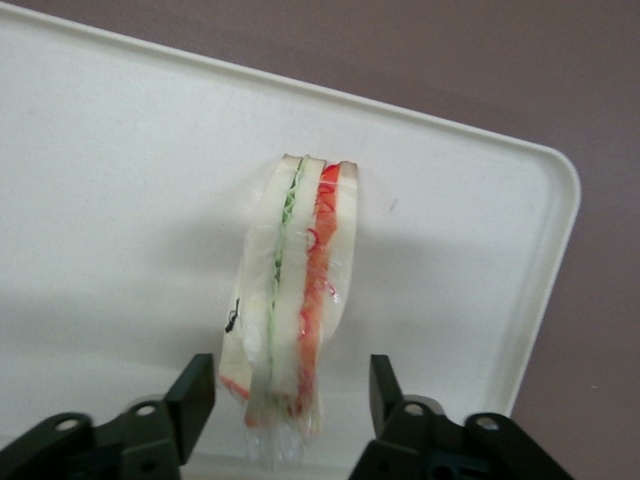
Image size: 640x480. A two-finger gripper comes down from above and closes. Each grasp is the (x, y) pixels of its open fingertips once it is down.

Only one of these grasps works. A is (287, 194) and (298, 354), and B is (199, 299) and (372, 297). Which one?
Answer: B

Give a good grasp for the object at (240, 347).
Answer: [[215, 284], [356, 313]]

